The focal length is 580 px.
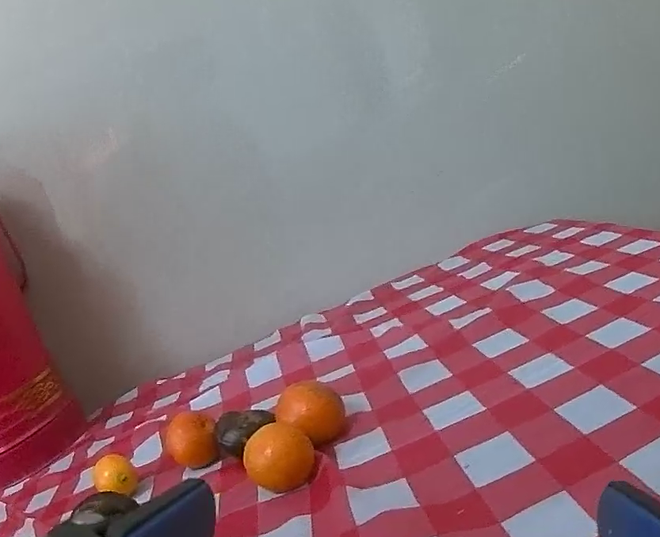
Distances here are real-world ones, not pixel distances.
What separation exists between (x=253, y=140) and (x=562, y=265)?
354 mm

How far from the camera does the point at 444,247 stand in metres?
0.68

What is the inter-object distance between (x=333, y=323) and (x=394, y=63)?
0.30m

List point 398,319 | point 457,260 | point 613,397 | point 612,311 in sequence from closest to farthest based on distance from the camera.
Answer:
point 613,397
point 612,311
point 398,319
point 457,260

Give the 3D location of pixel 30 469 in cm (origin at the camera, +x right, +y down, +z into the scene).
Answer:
(-30.3, 18.6, 50.8)

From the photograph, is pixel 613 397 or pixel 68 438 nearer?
pixel 613 397

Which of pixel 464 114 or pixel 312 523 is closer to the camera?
pixel 312 523

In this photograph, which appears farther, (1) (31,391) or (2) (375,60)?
(2) (375,60)

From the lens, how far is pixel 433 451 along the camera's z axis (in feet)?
0.95

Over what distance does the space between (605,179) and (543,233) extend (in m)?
0.15

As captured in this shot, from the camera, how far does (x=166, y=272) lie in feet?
2.13

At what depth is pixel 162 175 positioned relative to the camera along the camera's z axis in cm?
63.9

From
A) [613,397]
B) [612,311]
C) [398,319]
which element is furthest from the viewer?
[398,319]

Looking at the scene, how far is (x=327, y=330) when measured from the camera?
0.57 meters

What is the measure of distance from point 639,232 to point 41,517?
58.0 centimetres

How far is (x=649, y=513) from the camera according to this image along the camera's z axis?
0.304ft

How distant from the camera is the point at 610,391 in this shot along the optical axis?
10.66 inches

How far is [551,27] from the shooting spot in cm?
66.0

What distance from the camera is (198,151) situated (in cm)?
63.9

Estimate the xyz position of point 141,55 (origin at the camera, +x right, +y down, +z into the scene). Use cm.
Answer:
(-21.8, -24.5, 62.0)

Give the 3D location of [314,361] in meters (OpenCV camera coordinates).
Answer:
(-0.013, 0.077, 0.492)

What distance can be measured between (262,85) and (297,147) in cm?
8.2

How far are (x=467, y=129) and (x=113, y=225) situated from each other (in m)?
0.42
